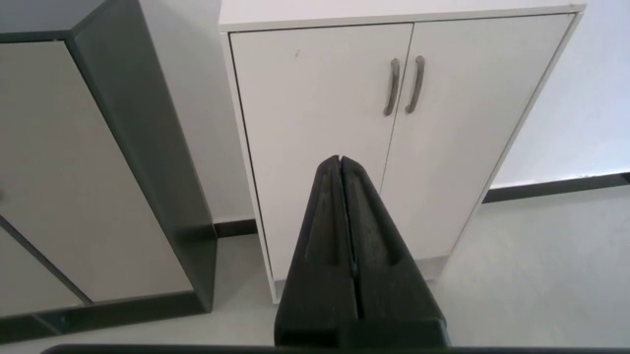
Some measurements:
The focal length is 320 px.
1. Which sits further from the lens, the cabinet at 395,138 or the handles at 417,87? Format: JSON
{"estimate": "cabinet"}
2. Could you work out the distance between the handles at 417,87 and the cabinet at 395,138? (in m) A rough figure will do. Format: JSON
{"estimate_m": 0.11}
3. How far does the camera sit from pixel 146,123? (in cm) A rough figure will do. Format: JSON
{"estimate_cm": 59}
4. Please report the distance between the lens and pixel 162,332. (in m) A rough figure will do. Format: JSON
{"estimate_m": 0.92}
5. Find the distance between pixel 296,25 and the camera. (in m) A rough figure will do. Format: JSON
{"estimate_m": 0.41}
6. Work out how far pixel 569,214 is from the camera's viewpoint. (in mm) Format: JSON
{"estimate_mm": 1206}
